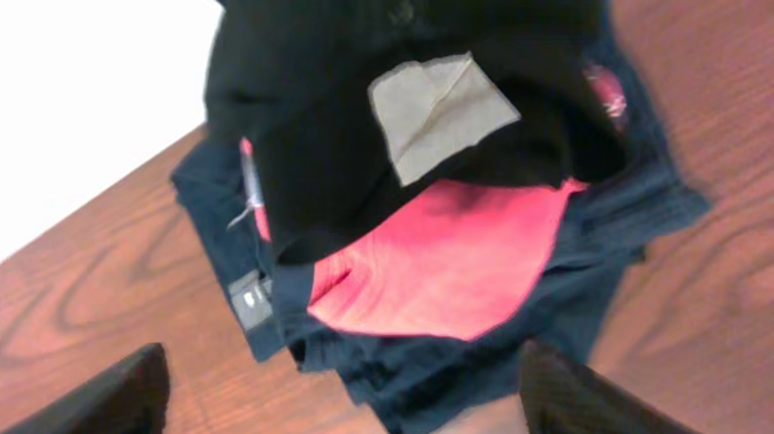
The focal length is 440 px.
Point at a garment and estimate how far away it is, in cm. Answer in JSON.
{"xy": [295, 70], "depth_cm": 23.2}
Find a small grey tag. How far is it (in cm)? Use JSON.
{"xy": [251, 288], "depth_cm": 33.6}
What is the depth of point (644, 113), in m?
0.239
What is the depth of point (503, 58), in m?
0.212
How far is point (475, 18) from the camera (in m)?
0.217
